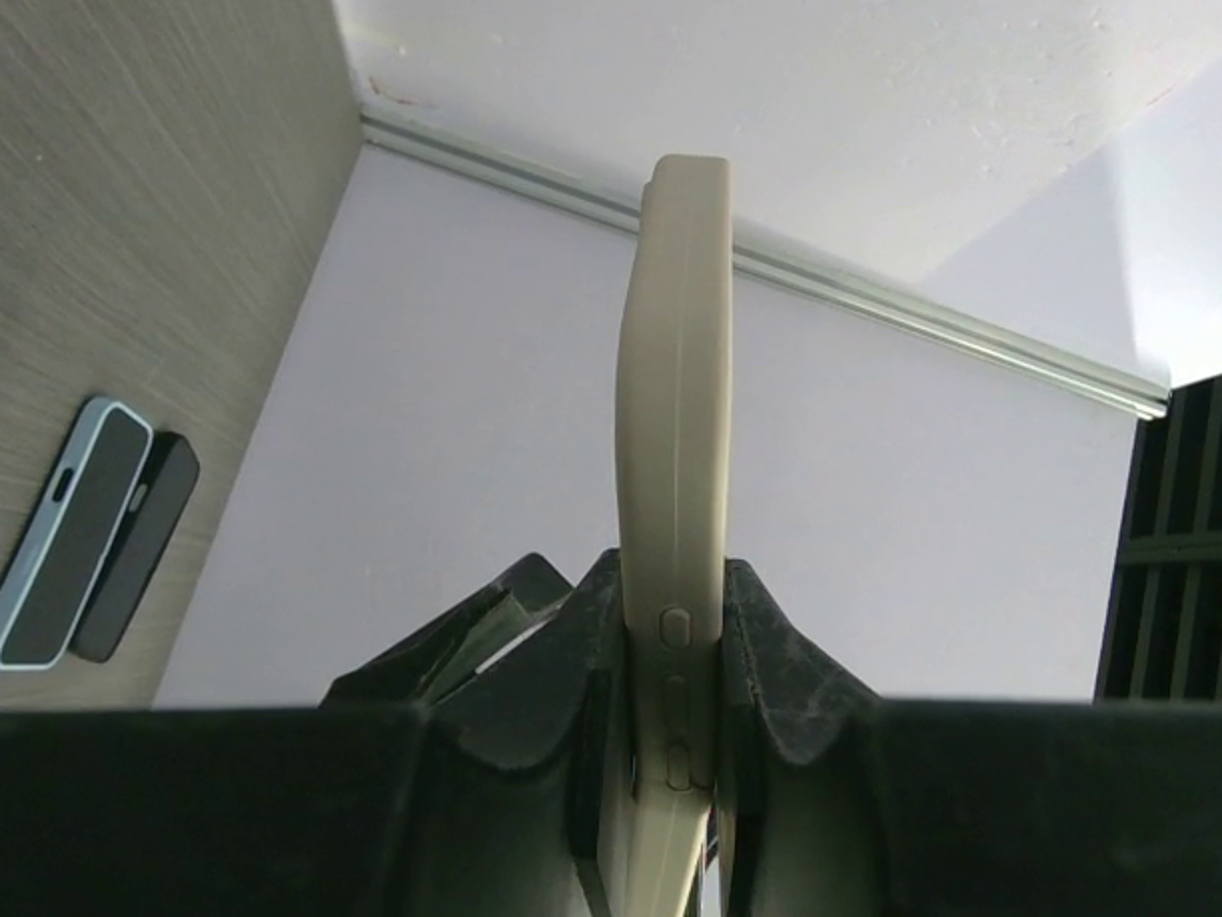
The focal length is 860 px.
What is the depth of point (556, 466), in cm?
86.0
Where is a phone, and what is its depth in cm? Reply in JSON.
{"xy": [46, 586], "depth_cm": 46.2}
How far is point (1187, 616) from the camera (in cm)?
247.7
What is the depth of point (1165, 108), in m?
0.598
